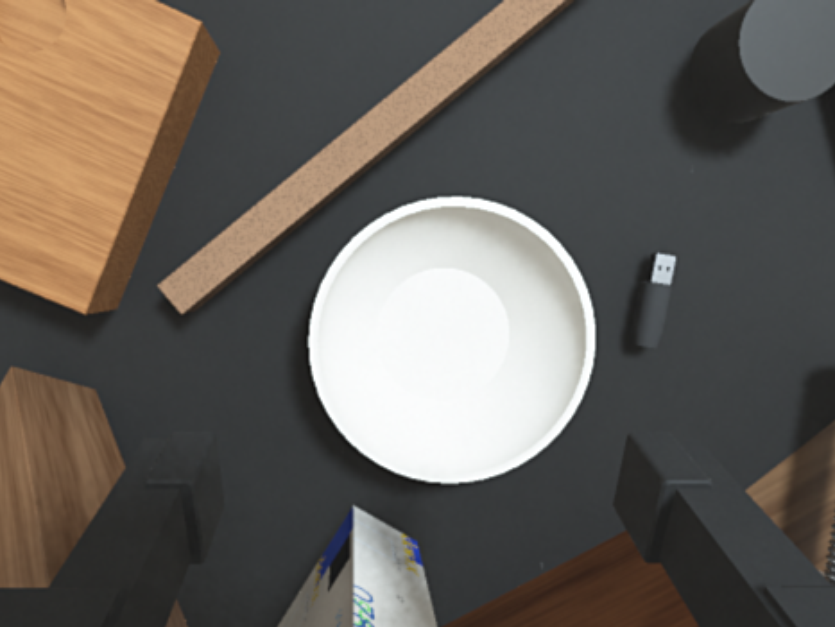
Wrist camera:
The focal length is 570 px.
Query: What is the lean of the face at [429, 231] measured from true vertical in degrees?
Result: 44
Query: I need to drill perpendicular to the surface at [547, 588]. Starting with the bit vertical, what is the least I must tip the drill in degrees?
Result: 90
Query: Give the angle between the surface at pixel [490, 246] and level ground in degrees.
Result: 43
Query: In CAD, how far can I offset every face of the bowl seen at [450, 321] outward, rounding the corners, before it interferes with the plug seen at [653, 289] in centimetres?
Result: 3.2
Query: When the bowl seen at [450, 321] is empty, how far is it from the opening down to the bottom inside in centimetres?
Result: 2.5
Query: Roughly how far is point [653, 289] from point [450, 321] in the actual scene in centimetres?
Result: 8.3
